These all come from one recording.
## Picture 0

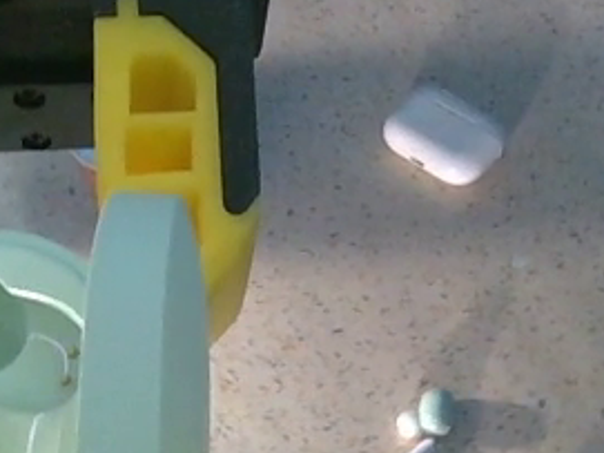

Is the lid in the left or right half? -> left
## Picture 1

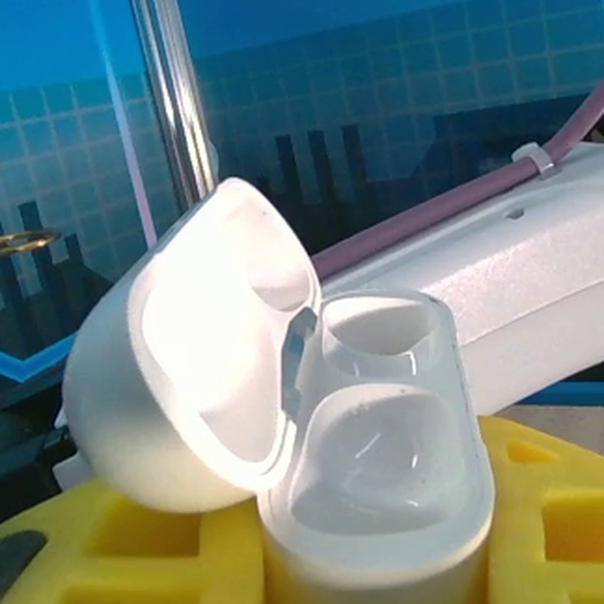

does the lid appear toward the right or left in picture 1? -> left
